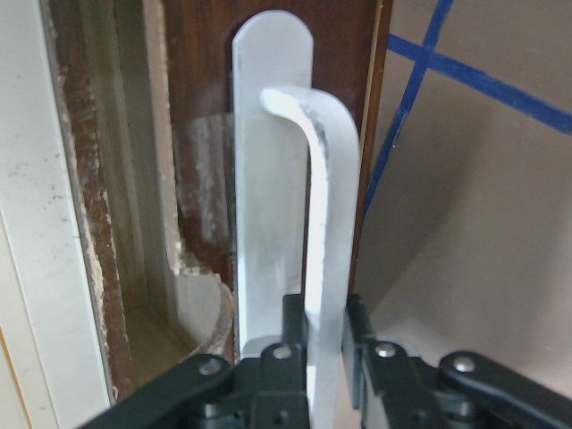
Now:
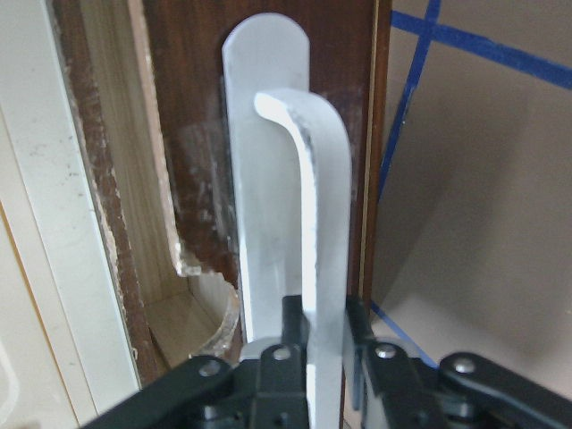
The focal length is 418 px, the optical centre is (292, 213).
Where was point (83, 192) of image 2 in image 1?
[68, 217]
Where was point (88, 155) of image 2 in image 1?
[78, 176]
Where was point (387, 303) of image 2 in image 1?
hidden
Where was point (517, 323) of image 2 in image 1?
[499, 345]
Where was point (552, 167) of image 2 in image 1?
[543, 200]
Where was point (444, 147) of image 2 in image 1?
[434, 173]
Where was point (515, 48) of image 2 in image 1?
[513, 85]
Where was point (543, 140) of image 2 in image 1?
[536, 174]
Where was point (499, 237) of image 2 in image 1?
[485, 263]
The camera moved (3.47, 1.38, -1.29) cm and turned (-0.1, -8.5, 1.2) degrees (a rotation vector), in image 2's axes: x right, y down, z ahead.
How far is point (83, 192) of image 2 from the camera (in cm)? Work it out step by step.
In image 1: (68, 217)
Lens distortion: small
Corrected for the turn = (68, 217) rotated by (0.1, 8.5, -1.2) degrees = (143, 220)
Parallax in x = 143 - 83 = 60 px
Pixels from centre = 143 - 292 = -149 px
Depth = (focal length × move right - pixels from centre × move ahead) / parallax = (418 × 3.47 - (-149) × (-1.29)) / 60 = (1450.46 - 192.21) / 60 = 1258.25 / 60 = 21.0 cm
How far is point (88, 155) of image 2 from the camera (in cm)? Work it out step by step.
In image 1: (78, 176)
Lens distortion: small
Corrected for the turn = (78, 176) rotated by (0.1, 8.5, -1.2) degrees = (151, 181)
Parallax in x = 151 - 88 = 63 px
Pixels from centre = 151 - 292 = -141 px
Depth = (focal length × move right - pixels from centre × move ahead) / parallax = (418 × 3.47 - (-141) × (-1.29)) / 63 = (1450.46 - 181.89) / 63 = 1268.57 / 63 = 20.1 cm
